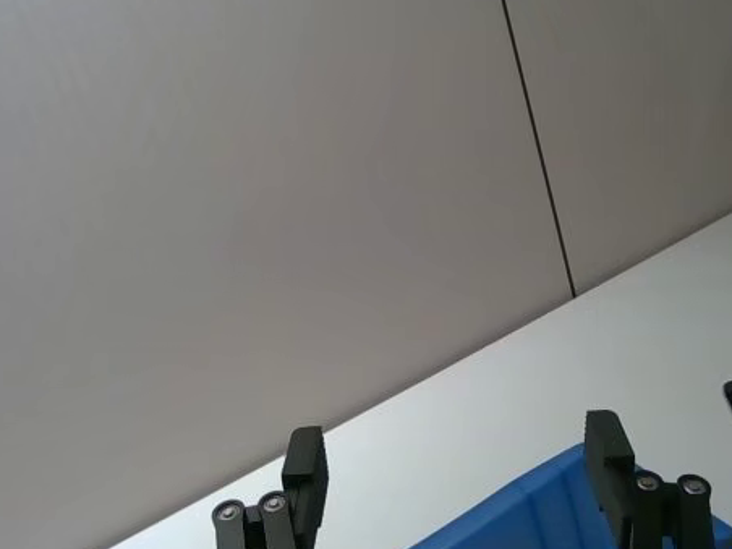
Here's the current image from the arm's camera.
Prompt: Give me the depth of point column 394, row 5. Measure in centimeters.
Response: 51.3 centimetres.

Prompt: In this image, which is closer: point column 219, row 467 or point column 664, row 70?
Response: Point column 219, row 467.

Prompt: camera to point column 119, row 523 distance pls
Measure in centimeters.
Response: 51.9 centimetres.

